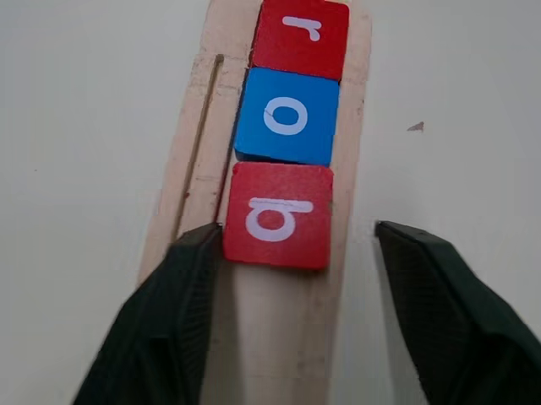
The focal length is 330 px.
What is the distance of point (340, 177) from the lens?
0.113 meters

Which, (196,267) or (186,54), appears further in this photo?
(186,54)

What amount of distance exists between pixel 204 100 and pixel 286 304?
0.074 metres

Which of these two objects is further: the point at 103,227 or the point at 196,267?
the point at 103,227

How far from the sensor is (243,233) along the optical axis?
0.096 m

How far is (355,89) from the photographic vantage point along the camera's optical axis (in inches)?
4.79

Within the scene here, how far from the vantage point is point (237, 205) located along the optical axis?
98 mm

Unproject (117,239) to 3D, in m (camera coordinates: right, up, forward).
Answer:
(-0.047, -0.012, 0.105)

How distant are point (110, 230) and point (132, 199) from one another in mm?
12

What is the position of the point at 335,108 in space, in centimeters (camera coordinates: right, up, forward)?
(2.3, 3.1, 11.0)

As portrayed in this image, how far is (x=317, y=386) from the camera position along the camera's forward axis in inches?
3.71

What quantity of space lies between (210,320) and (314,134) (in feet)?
0.210

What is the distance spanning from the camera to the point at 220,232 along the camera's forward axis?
9.9 cm

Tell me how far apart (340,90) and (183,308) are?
0.309 ft

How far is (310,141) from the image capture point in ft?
0.350

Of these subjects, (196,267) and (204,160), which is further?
(204,160)

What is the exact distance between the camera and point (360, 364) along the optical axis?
0.315 feet

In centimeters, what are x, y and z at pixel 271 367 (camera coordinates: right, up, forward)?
(0.2, -4.7, 9.5)

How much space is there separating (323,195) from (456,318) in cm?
4.8

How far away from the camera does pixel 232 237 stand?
0.096m
